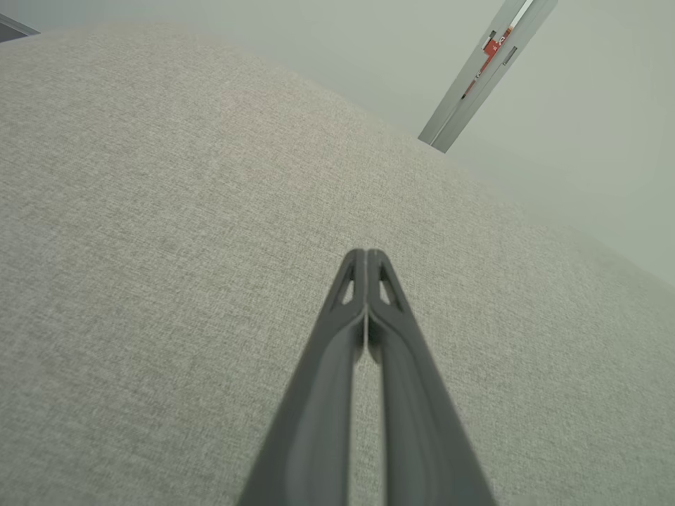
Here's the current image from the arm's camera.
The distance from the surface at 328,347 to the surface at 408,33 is 70.7 centimetres.
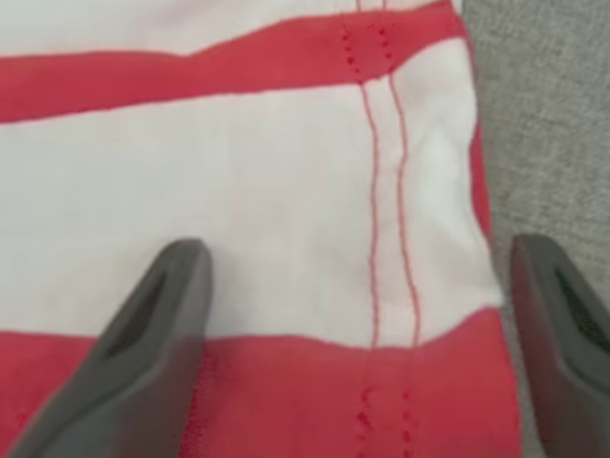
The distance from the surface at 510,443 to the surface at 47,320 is 6.8 centimetres.
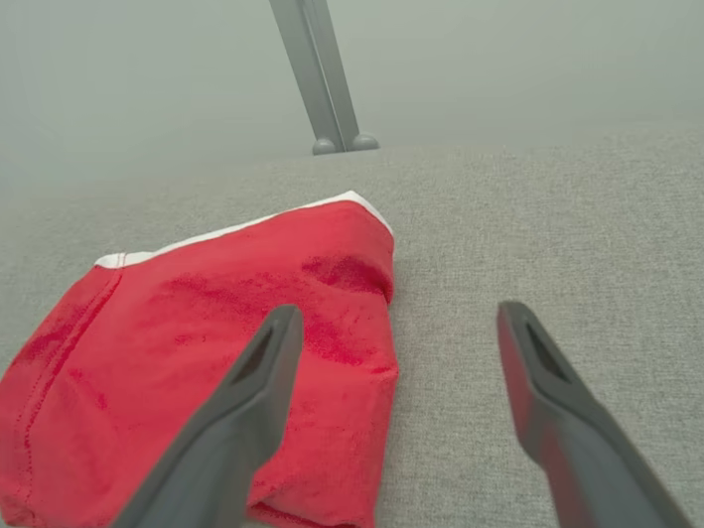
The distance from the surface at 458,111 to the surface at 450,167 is 35.1 centimetres.
